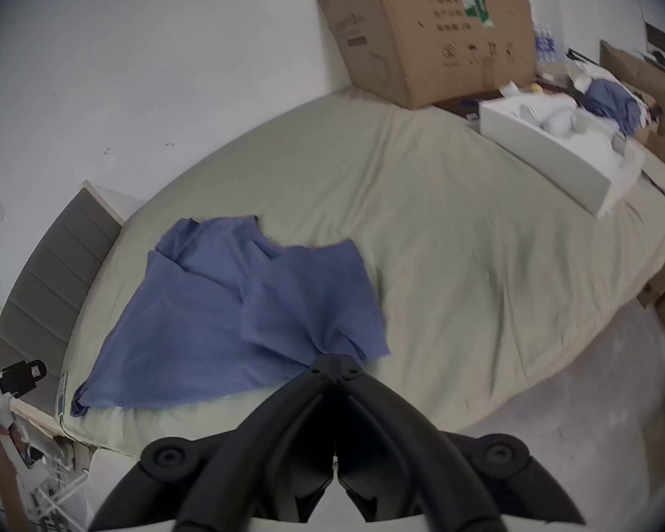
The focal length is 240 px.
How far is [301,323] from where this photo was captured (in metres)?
0.24

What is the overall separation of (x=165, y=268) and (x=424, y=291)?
493mm

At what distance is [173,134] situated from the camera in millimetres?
868

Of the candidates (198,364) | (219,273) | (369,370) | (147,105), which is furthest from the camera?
(147,105)

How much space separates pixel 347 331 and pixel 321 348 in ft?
0.10

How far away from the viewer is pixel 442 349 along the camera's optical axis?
0.626 ft

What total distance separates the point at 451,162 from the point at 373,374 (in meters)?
0.34

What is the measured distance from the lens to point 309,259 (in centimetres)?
30.0

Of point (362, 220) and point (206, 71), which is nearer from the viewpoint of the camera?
point (362, 220)

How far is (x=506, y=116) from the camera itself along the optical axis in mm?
271

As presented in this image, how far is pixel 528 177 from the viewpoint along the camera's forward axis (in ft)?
0.85

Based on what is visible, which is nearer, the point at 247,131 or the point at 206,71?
the point at 206,71

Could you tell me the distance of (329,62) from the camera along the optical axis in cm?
80.8

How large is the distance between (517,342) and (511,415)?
64 millimetres

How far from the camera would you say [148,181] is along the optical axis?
0.99 metres

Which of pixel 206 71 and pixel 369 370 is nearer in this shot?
pixel 369 370

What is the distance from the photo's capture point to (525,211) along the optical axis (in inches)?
9.12

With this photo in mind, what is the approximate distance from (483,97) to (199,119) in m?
1.13

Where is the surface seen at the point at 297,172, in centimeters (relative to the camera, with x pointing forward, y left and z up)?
(47.9, 7.3, 19.8)

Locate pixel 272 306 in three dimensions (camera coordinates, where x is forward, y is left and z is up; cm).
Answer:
(25.2, 6.5, -4.4)

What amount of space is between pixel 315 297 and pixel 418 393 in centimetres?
14.3

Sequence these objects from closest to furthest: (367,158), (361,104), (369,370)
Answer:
(369,370) < (367,158) < (361,104)

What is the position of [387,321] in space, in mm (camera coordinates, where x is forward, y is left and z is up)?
(226, -54, -54)
